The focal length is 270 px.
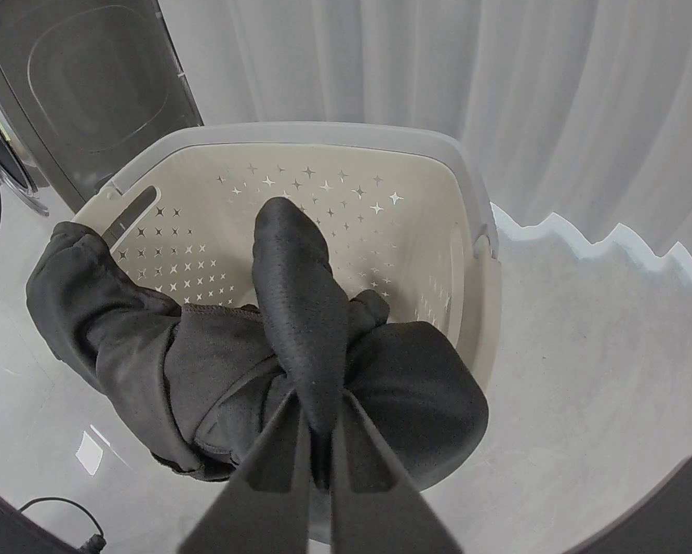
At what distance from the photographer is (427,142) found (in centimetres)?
23.4

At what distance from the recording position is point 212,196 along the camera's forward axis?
37.0cm

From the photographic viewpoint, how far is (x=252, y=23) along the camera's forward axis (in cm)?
36.4

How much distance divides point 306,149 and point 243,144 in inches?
3.41

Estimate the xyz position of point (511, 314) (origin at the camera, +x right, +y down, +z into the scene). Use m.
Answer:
(0.338, 0.082, 0.511)

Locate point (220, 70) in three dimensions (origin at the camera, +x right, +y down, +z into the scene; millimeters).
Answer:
(-300, -502, 498)

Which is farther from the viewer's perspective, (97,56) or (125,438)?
(125,438)

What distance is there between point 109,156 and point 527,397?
35.38 inches

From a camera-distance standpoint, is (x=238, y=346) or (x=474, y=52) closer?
(x=238, y=346)

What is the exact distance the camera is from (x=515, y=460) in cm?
36.0

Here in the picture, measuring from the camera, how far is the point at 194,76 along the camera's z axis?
481 millimetres

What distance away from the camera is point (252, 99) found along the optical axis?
586mm

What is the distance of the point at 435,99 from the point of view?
435mm

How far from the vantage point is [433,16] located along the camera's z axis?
0.318m

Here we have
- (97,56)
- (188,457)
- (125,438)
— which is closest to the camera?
(188,457)

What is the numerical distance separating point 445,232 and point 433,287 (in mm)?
63

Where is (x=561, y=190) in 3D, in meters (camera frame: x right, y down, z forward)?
(0.486, -0.177, 0.497)

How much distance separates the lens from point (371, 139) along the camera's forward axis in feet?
0.827

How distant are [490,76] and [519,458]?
0.627 m

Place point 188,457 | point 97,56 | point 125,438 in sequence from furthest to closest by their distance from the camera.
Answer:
point 125,438
point 97,56
point 188,457

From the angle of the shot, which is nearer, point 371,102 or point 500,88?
point 500,88

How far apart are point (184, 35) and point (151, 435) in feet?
2.441

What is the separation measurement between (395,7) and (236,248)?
0.506 m
